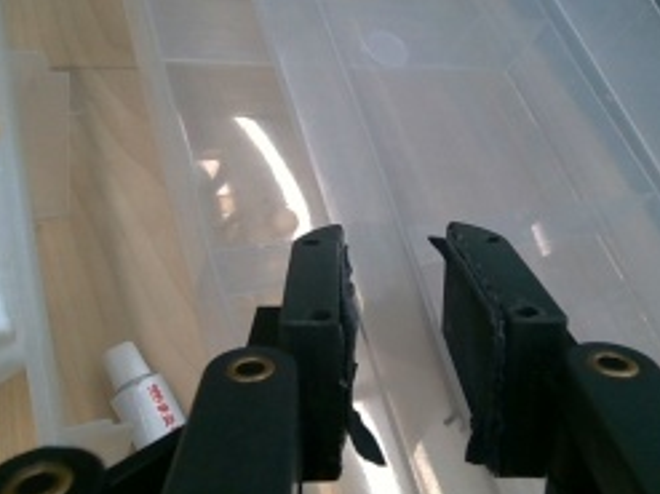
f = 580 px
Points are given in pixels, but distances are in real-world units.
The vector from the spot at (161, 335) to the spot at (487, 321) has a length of 21 centimetres.
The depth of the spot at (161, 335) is 26 centimetres.
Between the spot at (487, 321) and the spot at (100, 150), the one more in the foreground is the spot at (487, 321).
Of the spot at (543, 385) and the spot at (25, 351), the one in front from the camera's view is the spot at (543, 385).
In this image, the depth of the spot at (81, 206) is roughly 28 centimetres.
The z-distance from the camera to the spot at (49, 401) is 14 centimetres.
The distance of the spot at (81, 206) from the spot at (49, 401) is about 16 centimetres.
